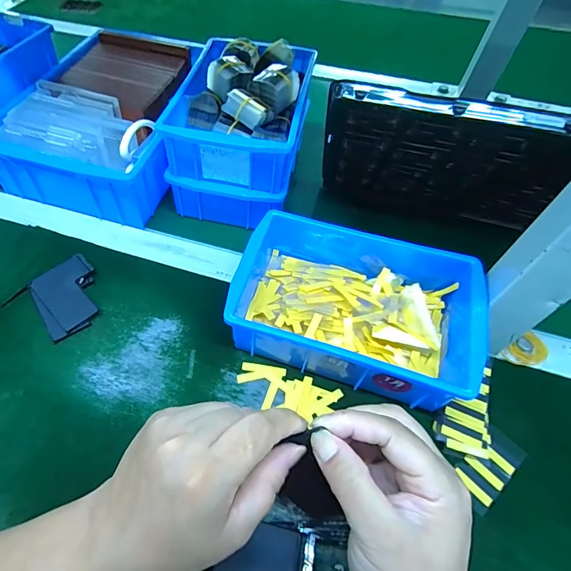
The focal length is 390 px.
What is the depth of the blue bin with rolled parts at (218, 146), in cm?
43.1
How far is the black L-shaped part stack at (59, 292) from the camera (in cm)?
39.4
